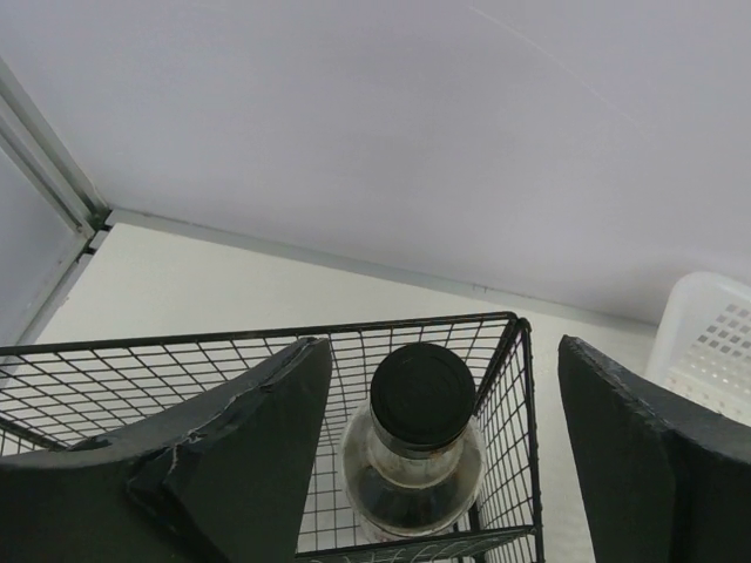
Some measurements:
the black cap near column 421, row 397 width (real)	3.1 cm
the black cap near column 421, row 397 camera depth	15.1 cm
